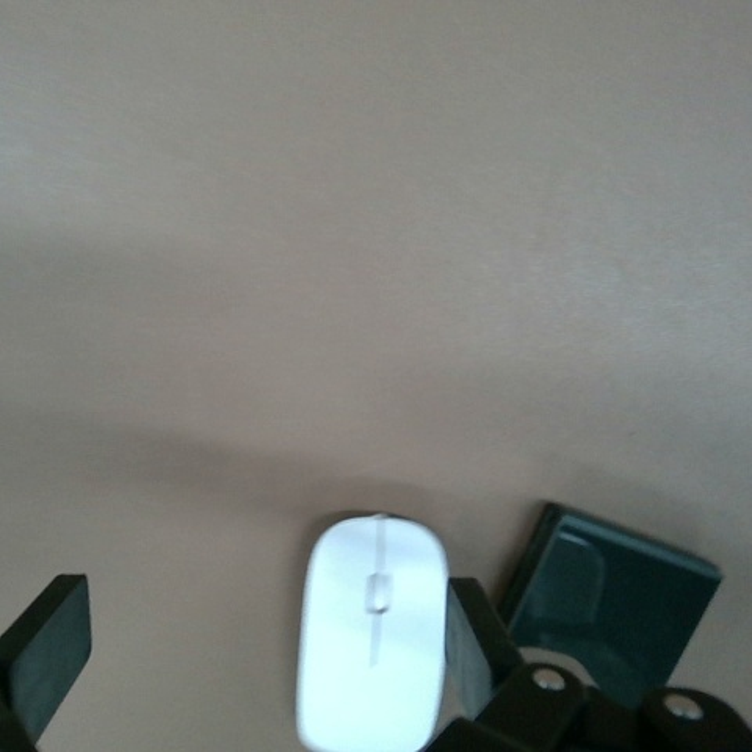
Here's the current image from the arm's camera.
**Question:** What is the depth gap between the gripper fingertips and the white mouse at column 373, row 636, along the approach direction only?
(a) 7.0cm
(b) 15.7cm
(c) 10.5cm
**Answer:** a

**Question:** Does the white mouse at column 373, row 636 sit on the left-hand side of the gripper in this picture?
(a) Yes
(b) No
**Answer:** b

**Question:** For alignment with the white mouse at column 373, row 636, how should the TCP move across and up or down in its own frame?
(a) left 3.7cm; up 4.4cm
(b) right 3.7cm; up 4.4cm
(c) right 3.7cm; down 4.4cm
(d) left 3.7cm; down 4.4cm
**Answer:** c

